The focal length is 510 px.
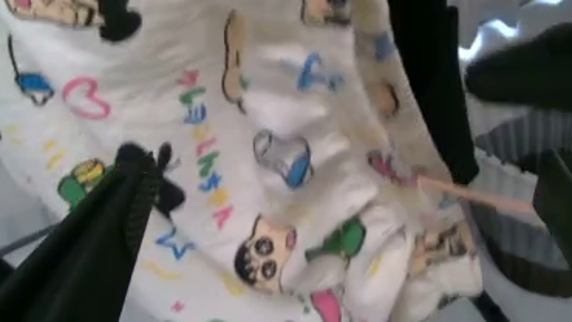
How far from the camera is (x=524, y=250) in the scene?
1.010 m

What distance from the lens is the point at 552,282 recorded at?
1062 millimetres

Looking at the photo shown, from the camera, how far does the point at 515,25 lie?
1.741 m

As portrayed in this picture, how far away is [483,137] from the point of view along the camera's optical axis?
1.103 m

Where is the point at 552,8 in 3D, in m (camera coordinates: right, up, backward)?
(0.949, 0.540, -1.749)

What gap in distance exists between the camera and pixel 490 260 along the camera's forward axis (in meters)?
1.208

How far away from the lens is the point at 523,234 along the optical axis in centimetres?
96.7

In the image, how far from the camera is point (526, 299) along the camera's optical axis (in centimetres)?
113.9

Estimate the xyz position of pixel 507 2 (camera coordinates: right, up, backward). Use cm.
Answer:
(74.3, 52.8, -165.4)

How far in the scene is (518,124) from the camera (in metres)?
1.109

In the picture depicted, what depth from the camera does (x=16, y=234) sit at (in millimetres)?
1543

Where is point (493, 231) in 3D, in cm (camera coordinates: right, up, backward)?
(45.1, -15.2, -105.7)
